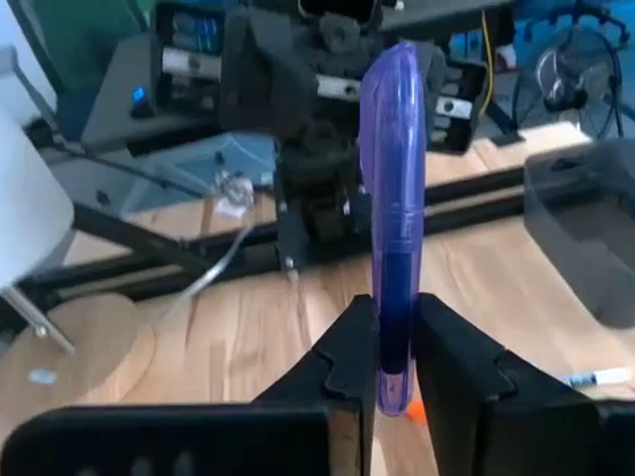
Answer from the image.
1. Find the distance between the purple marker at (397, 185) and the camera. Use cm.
9.0 centimeters
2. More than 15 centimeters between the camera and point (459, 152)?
yep
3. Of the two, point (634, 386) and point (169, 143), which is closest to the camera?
point (634, 386)
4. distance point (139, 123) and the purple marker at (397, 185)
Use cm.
77.7 centimeters
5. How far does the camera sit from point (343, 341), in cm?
7.8 centimeters
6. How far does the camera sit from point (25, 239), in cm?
31.8 centimeters
